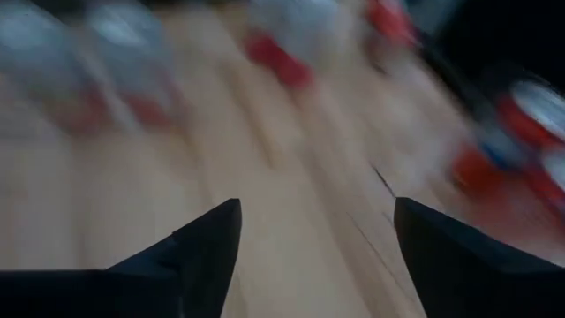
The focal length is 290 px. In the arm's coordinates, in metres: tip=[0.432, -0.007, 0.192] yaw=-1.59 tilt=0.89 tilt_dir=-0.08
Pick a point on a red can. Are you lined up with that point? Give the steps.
Red can: at (532, 104)
Spot straight below the gripper: (280, 282)
Error right in the picture ≈ 0.228 m
Error up in the picture ≈ 0.141 m
Picture right, in the arm's axes = (cos(yaw), sin(yaw)) = (cos(-1.59), sin(-1.59)) = (-0.019, -1.000)
Picture up, in the arm's axes = (-sin(yaw), cos(yaw)) = (1.000, -0.019)
Move = error right × picture right + error up × picture up = 0.228 × (-0.019, -1.000) + 0.141 × (1.000, -0.019) = (0.137, -0.231) m
Target = tip + move = (0.432, -0.007) + (0.137, -0.231) = (0.569, -0.238) m
Length of the move = √(0.137² + (-0.231)²) = 0.269 m
Lined up (within 0.02 m)? 0.269 ≥ 0.02, so no
